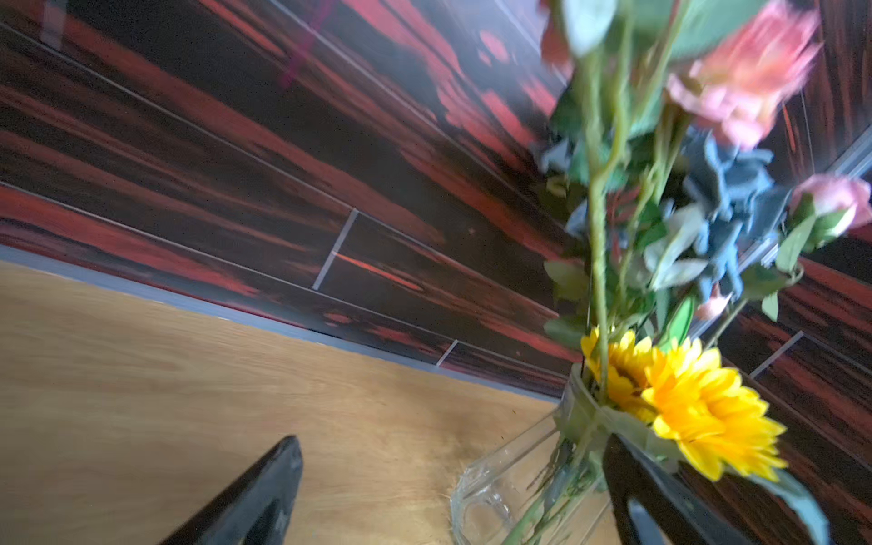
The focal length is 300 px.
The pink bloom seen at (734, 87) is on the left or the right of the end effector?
right

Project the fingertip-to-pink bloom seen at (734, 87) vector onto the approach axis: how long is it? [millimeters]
88 mm

